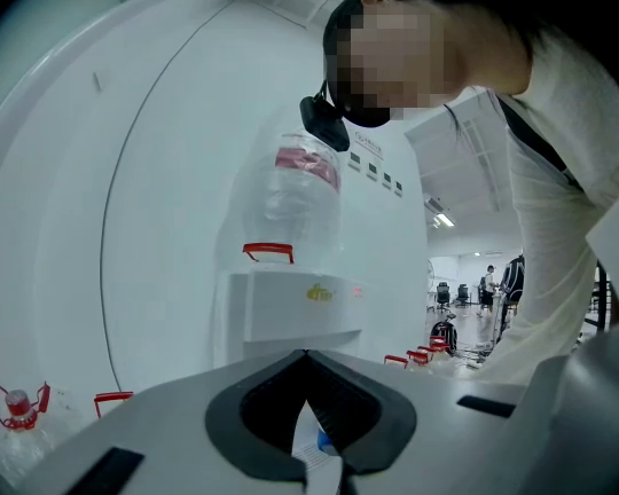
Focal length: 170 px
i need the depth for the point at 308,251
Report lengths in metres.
Looks like 0.38 metres.

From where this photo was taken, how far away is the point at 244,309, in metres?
That's 0.22 metres.

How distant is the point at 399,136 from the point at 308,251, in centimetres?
Around 155 centimetres.

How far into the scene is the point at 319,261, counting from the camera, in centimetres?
I'd estimate 41 centimetres.

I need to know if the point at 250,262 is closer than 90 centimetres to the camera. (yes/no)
yes

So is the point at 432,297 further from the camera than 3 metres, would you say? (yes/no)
yes

